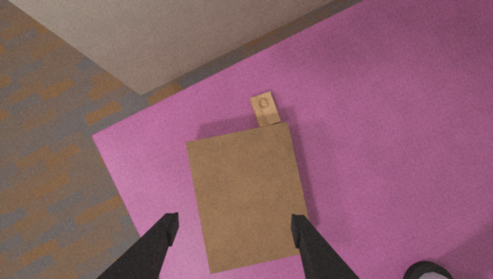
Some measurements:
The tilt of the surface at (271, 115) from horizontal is 0 deg.
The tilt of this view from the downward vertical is 5 deg.
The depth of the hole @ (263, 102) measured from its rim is 0.6 cm.
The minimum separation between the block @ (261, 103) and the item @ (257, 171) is 0.5 cm.
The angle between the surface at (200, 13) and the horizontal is 90 deg.
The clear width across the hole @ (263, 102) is 2.0 cm.
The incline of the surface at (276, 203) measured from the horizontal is 0 deg.
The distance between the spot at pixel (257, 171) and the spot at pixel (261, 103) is 14.6 cm.
